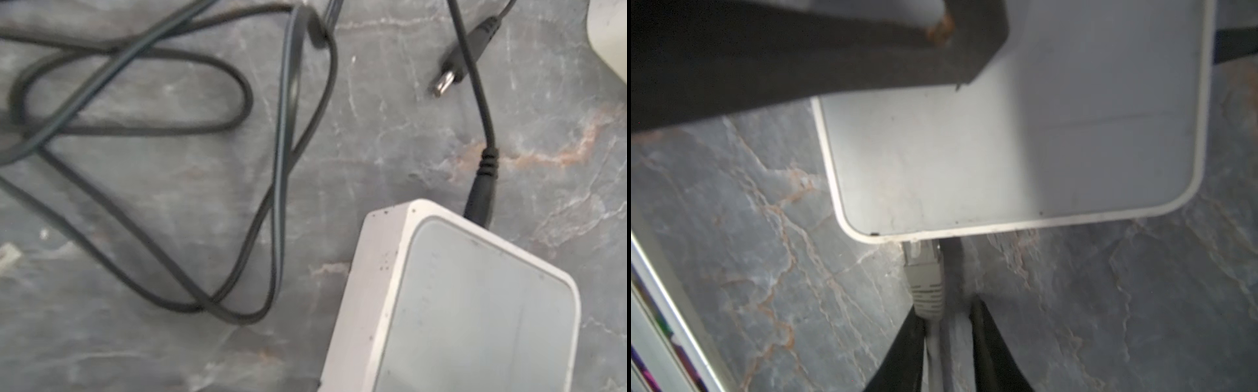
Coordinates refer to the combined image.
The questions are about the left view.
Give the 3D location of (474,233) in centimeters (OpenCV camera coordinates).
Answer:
(4.2, 0.9, 10.0)

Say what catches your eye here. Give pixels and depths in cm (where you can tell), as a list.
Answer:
- white switch [465,334]: 9.5 cm
- black power cord [480,188]

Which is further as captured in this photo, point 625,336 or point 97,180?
point 625,336

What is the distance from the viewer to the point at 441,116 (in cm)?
13.2

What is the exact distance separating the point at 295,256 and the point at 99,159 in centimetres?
4.8

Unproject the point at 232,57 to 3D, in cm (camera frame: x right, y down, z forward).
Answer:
(-1.9, -3.1, 10.8)

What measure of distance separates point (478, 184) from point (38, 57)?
4.31 inches

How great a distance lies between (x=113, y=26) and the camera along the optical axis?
9.9cm

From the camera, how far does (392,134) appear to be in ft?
0.407

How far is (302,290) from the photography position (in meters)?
0.106

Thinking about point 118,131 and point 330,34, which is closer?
point 118,131

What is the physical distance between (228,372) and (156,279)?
0.085 ft

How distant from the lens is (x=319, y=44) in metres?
0.118

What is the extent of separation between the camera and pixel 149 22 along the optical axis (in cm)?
10.2

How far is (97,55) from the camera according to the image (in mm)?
96

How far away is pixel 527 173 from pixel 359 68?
0.075 m

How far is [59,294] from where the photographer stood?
87mm

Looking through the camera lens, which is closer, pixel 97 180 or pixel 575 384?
pixel 97 180
